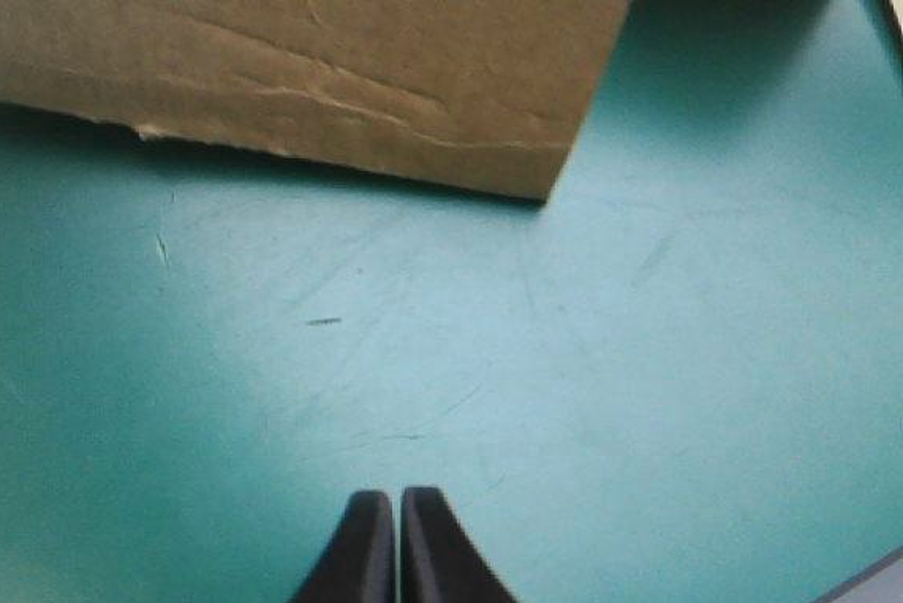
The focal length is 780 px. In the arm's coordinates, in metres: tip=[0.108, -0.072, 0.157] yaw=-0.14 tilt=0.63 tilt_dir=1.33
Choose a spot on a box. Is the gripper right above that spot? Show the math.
Box: at (288, 72)
Where the gripper would land: (375, 550)
Gap right in the image ≈ -0.020 m
Gap up in the image ≈ 0.117 m
Image right, in the arm's axes = (cos(yaw), sin(yaw)) = (cos(-0.14), sin(-0.14)) = (0.990, -0.140)
Image up, in the arm's axes = (-sin(yaw), cos(yaw)) = (0.140, 0.990)
Move = gap right * image right + gap up * image up = -0.020 * (0.990, -0.140) + 0.117 * (0.140, 0.990) = (-0.003, 0.119) m
Target = tip + move = (0.108, -0.072) + (-0.003, 0.119) = (0.105, 0.047) m
Distance to move = sqrt((-0.003)^2 + 0.119^2) = 0.119 m
Lined up (within 0.02 m)? 0.119 >= 0.02, so no
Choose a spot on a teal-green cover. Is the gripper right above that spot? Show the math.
Teal-green cover: at (209, 364)
Where the gripper would land: (375, 550)
Gap right in the image ≈ -0.043 m
Gap up in the image ≈ 0.049 m
Image right, in the arm's axes = (cos(yaw), sin(yaw)) = (cos(-0.14), sin(-0.14)) = (0.990, -0.140)
Image up, in the arm's axes = (-sin(yaw), cos(yaw)) = (0.140, 0.990)
Move = gap right * image right + gap up * image up = -0.043 * (0.990, -0.140) + 0.049 * (0.140, 0.990) = (-0.036, 0.055) m
Target = tip + move = (0.108, -0.072) + (-0.036, 0.055) = (0.072, -0.017) m
Distance to move = sqrt((-0.036)^2 + 0.055^2) = 0.066 m
Lined up (within 0.02 m)? 0.066 >= 0.02, so no
